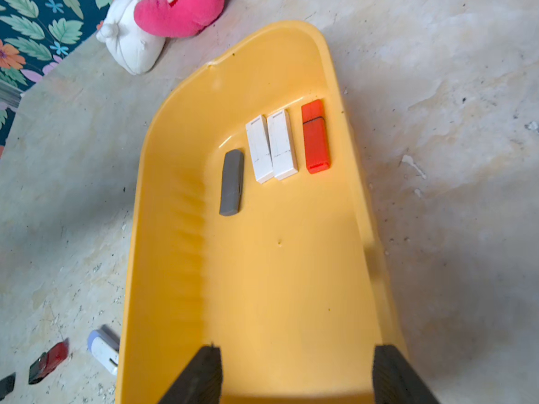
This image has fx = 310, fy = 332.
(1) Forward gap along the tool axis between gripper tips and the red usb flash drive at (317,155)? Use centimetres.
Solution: 14.3 centimetres
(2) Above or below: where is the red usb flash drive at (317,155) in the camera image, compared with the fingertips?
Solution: Above
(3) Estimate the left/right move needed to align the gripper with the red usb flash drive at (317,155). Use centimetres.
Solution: Right by 2.2 centimetres
